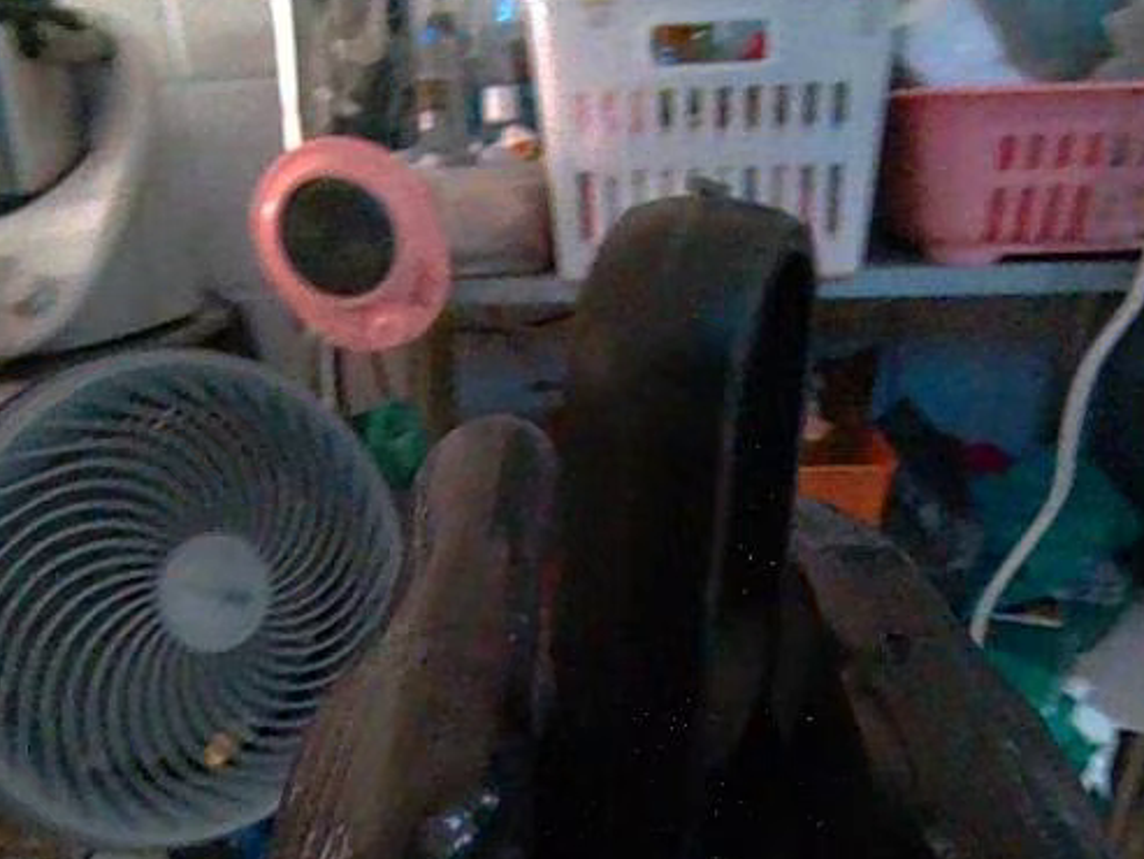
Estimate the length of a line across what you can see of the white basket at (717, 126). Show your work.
Real span ≈ 22.6 cm
Endpoints: (542, 128), (881, 125)
Span in pixels = √((881 − 542)² + (128 − 125)²) = 339 px
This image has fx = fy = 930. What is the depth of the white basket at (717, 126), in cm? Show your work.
Depth = focal length × real span / span in pixels = 930 × 22.6 / 339 = 62.0 cm
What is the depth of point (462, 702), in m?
0.060
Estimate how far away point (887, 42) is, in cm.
59.2
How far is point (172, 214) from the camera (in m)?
0.910
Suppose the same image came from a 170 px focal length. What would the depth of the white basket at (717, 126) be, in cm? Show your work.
Depth = focal length × real span / span in pixels = 170 × 22.6 / 339 = 11.3 cm
